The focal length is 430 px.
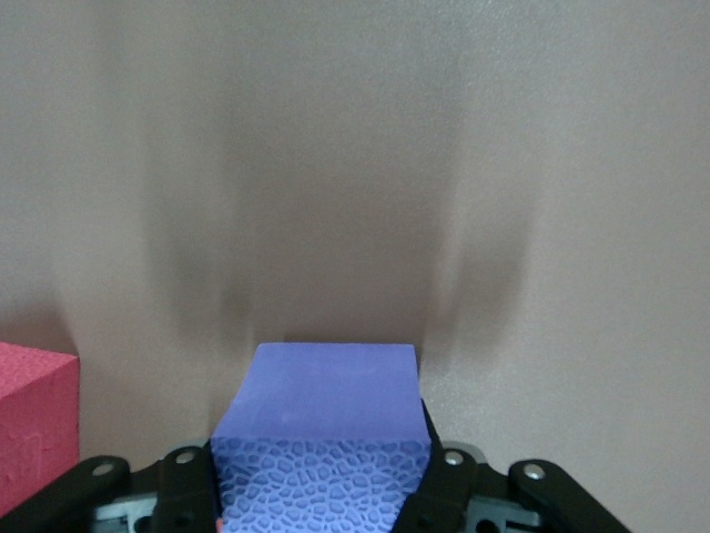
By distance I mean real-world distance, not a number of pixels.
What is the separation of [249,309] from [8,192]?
0.356ft

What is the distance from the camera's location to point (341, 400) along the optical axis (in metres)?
0.134

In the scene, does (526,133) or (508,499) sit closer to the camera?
(508,499)

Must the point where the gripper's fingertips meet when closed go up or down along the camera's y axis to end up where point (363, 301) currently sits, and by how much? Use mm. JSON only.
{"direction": "up", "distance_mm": 51}

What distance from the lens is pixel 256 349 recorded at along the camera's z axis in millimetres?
166

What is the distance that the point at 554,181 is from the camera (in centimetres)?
15.2

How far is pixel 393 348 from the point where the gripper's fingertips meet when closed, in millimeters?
40

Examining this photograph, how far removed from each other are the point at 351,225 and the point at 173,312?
0.267 ft

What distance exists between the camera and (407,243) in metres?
0.161

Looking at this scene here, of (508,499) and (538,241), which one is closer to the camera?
(508,499)

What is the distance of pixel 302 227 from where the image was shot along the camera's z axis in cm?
16.3

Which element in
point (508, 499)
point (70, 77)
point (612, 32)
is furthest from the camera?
point (70, 77)

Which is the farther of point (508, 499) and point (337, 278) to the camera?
point (337, 278)

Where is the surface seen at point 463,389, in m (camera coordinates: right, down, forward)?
(0.041, 0.046, 0.169)

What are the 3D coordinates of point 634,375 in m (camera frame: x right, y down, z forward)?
(0.105, 0.040, 0.162)

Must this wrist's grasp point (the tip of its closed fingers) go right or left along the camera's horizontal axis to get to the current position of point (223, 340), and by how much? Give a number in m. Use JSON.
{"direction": "left", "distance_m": 0.045}

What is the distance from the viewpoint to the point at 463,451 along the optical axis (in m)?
0.117

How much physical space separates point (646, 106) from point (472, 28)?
65mm

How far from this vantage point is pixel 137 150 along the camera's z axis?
0.164 metres

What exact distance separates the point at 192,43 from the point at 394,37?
7.3cm

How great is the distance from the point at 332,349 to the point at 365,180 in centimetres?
6.5

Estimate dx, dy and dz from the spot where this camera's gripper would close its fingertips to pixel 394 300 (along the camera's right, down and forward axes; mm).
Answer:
(24, -51, 1)

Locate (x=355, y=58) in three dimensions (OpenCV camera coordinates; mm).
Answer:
(-1, -75, 150)

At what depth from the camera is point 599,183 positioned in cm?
15.0

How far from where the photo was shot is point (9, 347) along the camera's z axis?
0.182m

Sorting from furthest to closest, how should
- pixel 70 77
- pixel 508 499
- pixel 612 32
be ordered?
pixel 70 77, pixel 612 32, pixel 508 499

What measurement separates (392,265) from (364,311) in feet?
0.069
